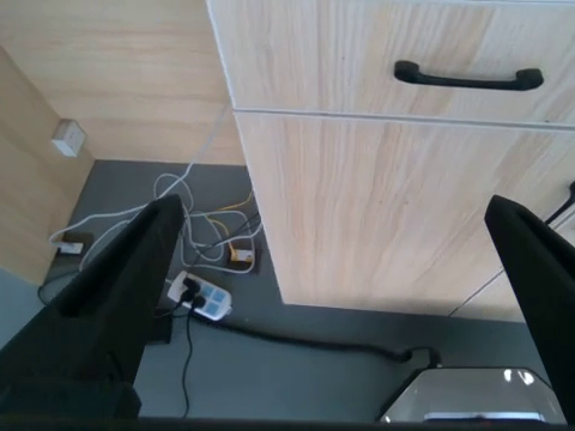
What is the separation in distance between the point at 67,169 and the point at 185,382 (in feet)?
2.24

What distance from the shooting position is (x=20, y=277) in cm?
105.5

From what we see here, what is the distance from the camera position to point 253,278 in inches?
42.92

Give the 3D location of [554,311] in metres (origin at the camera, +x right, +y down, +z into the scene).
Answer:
(0.064, 0.023, 0.093)

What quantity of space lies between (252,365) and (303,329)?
154 millimetres

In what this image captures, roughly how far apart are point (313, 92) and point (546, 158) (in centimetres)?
27.7

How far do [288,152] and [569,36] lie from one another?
0.945 feet

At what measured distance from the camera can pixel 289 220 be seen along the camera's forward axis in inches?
24.71

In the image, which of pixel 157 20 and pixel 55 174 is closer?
pixel 157 20

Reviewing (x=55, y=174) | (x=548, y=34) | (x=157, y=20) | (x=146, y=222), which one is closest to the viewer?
(x=146, y=222)

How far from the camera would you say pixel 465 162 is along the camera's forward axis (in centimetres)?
45.7

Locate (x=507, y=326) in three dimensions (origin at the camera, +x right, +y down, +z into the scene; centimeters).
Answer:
(56.9, 28.6, 100.0)

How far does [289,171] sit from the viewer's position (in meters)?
0.51

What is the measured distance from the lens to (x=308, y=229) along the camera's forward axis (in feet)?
2.11

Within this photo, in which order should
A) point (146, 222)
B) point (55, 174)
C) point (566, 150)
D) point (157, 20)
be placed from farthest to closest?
point (55, 174) → point (157, 20) → point (566, 150) → point (146, 222)

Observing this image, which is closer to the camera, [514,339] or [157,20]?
[157,20]

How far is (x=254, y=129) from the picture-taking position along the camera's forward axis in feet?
1.48

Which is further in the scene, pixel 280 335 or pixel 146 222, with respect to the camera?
pixel 280 335

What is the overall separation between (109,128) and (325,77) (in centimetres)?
95.5

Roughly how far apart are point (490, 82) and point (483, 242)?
357 mm

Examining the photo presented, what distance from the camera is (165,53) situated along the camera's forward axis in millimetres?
916

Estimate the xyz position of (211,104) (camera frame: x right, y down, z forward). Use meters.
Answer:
(-0.190, -0.281, 1.035)

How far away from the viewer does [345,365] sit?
97.7 centimetres
